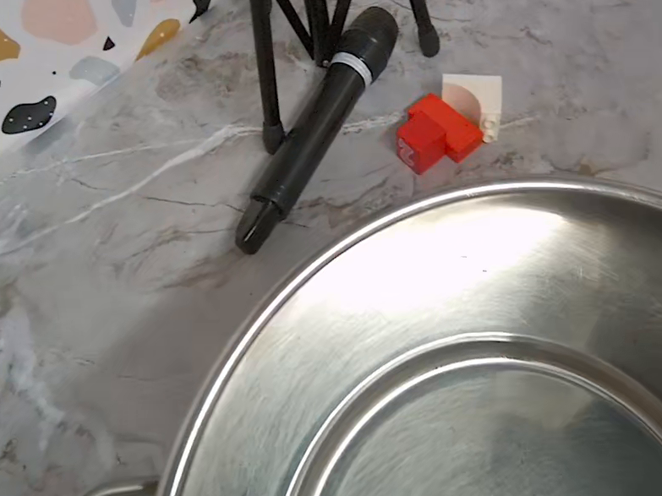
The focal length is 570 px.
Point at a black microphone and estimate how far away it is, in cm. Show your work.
Position in the image: (360, 58)
Edges: (247, 252), (386, 11)
Apparent size = √((386 − 247)² + (252 − 11)²) = 278 px
Real size ≈ 22.7 cm
Distance from the camera = focal length × real size / apparent size = 570 × 22.7 / 278 = 46.5 cm
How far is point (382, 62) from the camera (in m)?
0.484
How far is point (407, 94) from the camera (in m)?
0.492
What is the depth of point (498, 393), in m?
0.359
